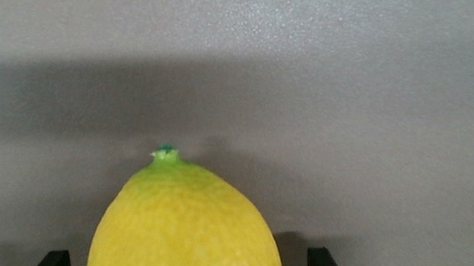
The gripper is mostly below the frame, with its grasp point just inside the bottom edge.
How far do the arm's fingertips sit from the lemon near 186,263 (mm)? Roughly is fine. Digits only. 60
